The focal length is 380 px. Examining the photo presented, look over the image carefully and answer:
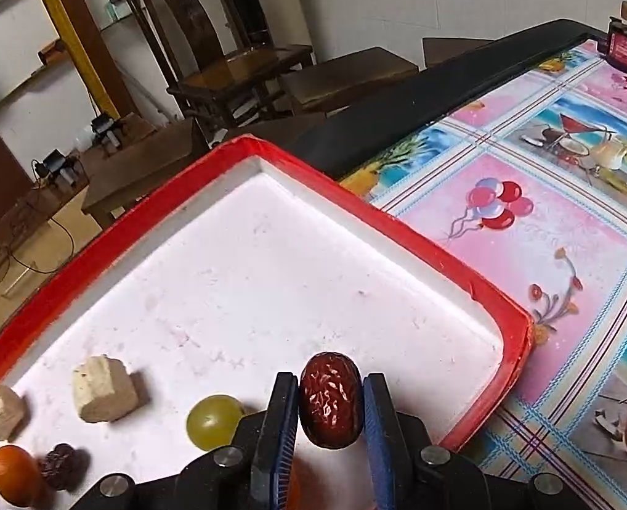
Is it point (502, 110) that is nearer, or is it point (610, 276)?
point (610, 276)

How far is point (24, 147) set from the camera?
4.617ft

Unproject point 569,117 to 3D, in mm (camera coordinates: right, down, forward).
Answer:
(215, -123, 254)

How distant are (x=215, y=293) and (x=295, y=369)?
0.213ft

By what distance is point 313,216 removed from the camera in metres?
0.216

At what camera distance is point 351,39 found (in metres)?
1.663

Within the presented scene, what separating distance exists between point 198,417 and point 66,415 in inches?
4.04

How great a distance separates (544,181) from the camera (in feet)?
0.697

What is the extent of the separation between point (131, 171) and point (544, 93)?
39.67 inches

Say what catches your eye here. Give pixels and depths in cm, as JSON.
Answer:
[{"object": "red date", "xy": [330, 409], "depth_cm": 11.0}]

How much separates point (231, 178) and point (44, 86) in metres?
1.809

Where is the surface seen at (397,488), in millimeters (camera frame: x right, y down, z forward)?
(17, 49, 67)

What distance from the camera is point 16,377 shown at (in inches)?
7.44

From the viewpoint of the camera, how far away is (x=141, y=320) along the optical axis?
0.196 m

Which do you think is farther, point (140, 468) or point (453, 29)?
point (453, 29)

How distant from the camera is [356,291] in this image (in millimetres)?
181

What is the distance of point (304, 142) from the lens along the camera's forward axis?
0.289 m

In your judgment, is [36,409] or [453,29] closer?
[36,409]
